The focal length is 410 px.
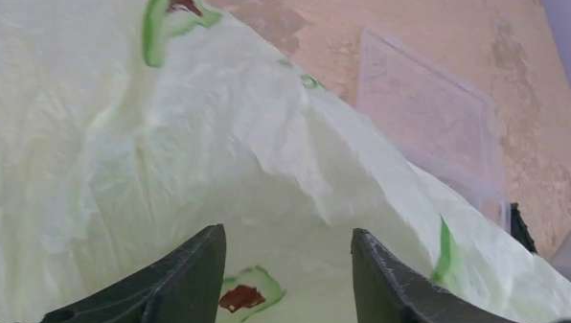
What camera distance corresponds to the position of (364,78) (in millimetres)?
426

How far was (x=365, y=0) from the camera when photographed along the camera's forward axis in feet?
1.491

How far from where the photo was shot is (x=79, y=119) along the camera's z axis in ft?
0.561

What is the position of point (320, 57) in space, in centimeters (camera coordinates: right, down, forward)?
(3.5, -10.1, 40.5)

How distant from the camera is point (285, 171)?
0.169 metres

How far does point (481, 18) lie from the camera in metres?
0.555

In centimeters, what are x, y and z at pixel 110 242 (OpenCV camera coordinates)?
(-7.0, 3.3, 16.9)

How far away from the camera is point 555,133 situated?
574mm

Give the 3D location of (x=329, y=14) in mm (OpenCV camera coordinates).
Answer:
(45, -151, 425)

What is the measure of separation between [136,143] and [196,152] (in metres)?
0.024

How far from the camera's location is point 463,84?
1.642ft

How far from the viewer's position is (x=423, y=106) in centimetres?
45.8

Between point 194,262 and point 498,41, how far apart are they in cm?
59.0

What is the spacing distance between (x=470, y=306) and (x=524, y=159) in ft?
1.726

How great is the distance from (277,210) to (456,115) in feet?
1.243

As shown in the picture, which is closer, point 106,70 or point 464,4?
point 106,70

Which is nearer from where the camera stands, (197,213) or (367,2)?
(197,213)

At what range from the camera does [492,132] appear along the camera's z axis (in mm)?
505

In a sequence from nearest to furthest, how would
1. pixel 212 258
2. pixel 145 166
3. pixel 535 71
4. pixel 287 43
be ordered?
pixel 212 258
pixel 145 166
pixel 287 43
pixel 535 71

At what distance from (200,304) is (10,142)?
113mm

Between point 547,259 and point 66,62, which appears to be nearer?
point 66,62

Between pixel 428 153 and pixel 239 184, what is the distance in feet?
1.066

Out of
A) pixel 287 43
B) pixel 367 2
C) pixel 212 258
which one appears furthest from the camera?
pixel 367 2
